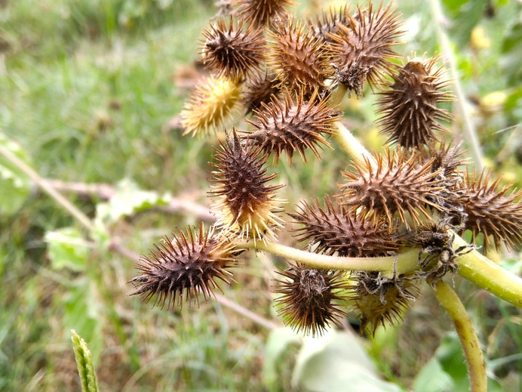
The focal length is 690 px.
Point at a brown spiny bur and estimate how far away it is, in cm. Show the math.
Location: (185, 268)
Edge pixels: (132, 292), (236, 247)
Apparent size = sqrt((236 - 132)**2 + (292 - 247)**2) = 113 px
Actual size ~ 2.2 cm
Depth = focal length * actual size / apparent size = 690 * 2.2 / 113 = 13.4 cm
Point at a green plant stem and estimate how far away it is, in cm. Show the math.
Location: (344, 262)
Edge pixels: (244, 245), (418, 266)
Apparent size = sqrt((418 - 244)**2 + (266 - 245)**2) = 175 px
Actual size ~ 3.4 cm
Depth = focal length * actual size / apparent size = 690 * 3.4 / 175 = 13.4 cm
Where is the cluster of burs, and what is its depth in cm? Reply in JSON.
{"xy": [300, 120], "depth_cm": 13.7}
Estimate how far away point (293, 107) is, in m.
0.14
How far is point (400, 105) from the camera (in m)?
0.15
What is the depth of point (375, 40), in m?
0.15
